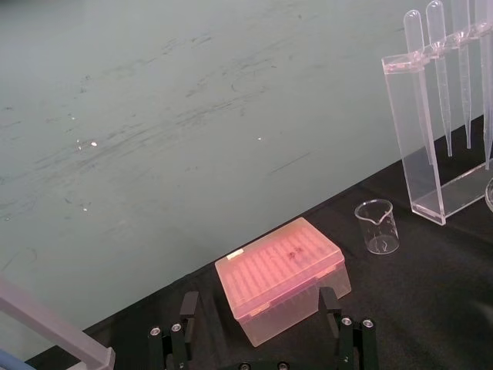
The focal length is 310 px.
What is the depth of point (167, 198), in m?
0.660
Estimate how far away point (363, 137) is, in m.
0.763
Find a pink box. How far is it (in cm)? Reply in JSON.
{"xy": [281, 274], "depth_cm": 30.5}
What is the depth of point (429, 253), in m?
0.313
